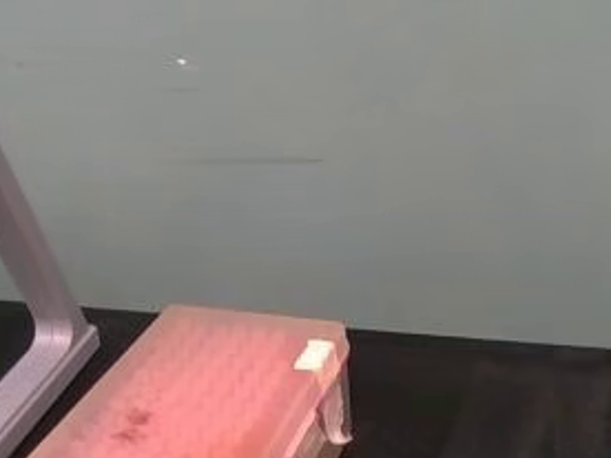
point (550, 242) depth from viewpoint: 69.4 cm.
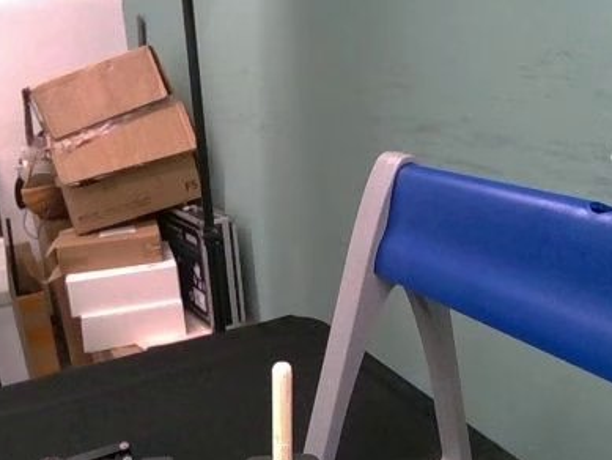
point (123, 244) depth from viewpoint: 168.7 cm.
